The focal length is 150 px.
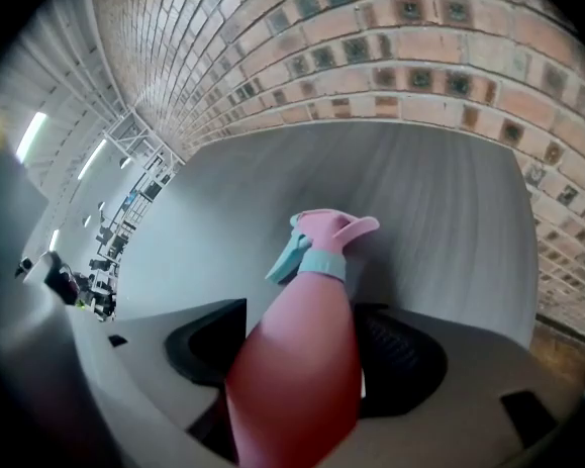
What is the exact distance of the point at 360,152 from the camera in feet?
0.628

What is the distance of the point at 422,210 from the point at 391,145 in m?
0.121

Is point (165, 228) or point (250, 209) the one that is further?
point (165, 228)

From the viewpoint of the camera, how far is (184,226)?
0.315m

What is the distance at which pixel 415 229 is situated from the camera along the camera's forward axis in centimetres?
11.5

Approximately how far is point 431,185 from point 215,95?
2.631 ft

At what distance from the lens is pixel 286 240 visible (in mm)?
175

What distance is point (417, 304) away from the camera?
91 mm

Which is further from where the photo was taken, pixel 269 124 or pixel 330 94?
pixel 269 124

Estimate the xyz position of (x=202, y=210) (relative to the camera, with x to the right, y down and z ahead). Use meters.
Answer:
(-0.201, -0.050, 0.309)

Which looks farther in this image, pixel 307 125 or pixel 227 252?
pixel 307 125

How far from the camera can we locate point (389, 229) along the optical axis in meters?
0.128

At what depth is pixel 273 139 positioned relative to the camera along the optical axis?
332 millimetres

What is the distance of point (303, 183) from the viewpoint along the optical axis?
0.682 feet

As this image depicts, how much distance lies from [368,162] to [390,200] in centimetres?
7.2

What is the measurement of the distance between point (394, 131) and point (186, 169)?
33.72 inches

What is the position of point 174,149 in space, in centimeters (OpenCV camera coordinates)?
(-209.5, -145.6, 204.3)

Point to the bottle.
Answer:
(300,376)
